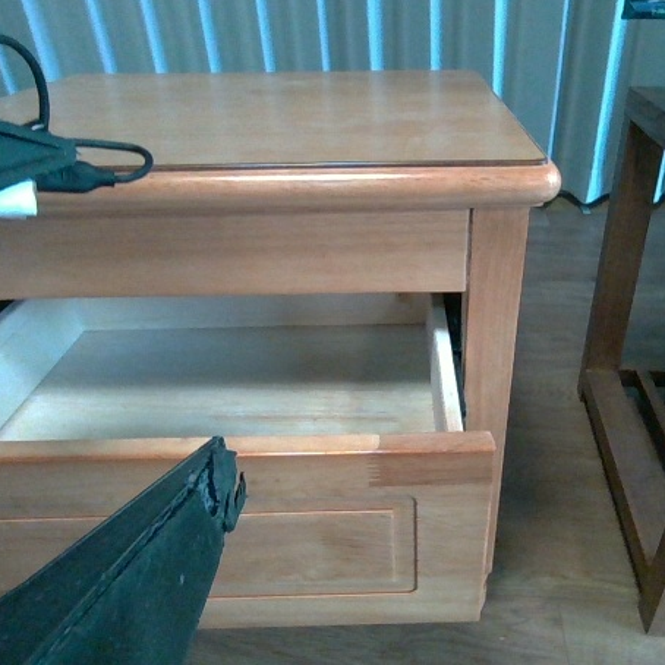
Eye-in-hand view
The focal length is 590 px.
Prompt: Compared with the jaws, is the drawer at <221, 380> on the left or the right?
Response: left

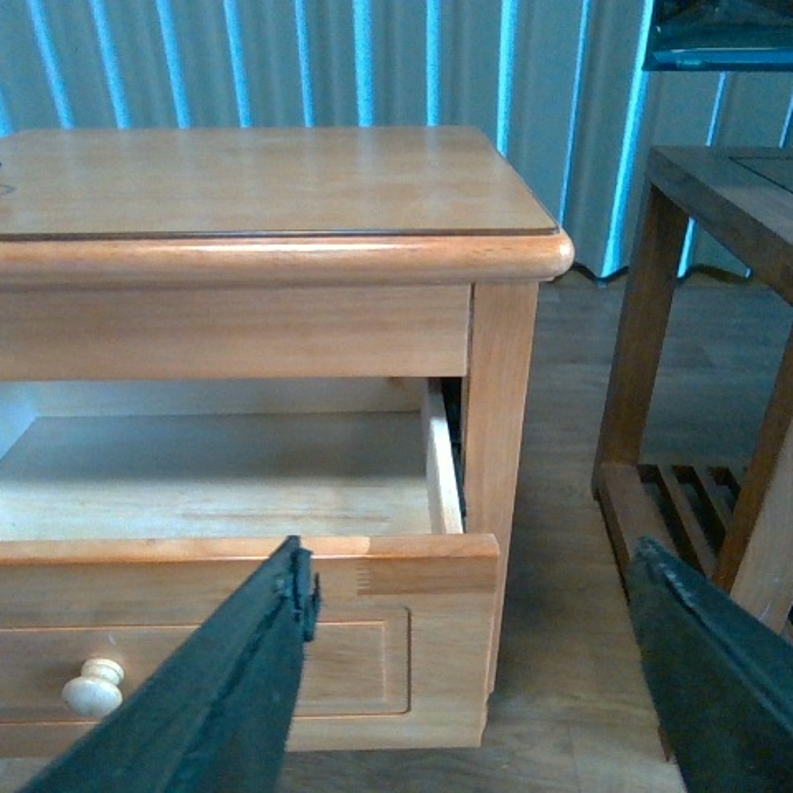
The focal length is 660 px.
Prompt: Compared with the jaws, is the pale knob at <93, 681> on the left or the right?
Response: left

